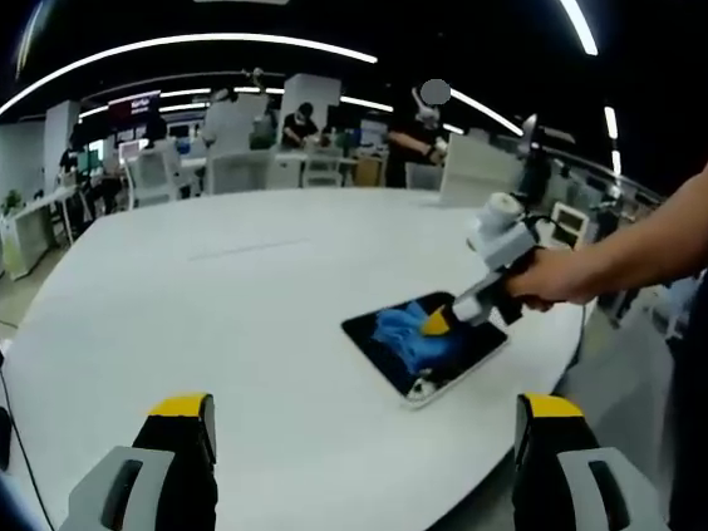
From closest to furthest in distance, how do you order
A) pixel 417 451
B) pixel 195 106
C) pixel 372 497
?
pixel 372 497 < pixel 417 451 < pixel 195 106

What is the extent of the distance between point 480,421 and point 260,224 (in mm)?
695

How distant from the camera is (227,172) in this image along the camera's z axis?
1.587 meters

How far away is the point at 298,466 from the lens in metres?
0.183

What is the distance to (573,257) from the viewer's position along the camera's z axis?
225 millimetres

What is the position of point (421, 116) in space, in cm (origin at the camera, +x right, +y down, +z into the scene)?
(44.0, -100.3, 154.2)

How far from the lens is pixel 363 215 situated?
90.1cm

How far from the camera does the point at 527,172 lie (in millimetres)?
1734

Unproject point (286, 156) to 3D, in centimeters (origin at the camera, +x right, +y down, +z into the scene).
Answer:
(-79.2, -129.3, 289.7)

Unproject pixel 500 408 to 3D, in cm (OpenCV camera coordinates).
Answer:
(17.7, 17.1, 25.3)

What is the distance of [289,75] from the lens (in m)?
4.463

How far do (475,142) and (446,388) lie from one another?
4.090 ft

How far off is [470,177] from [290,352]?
1261mm

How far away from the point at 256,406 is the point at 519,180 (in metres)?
1.926

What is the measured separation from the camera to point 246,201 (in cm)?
94.4

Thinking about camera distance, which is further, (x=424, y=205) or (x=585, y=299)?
(x=424, y=205)

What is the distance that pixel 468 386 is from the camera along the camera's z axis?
286 mm

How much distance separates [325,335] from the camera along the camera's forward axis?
1.149 feet

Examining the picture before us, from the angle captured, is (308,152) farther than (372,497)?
Yes

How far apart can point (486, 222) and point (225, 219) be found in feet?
2.384

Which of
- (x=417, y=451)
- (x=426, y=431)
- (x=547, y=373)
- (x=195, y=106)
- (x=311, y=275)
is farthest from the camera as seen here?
(x=195, y=106)

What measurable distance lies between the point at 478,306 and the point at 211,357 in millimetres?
325

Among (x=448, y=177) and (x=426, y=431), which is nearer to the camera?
(x=426, y=431)
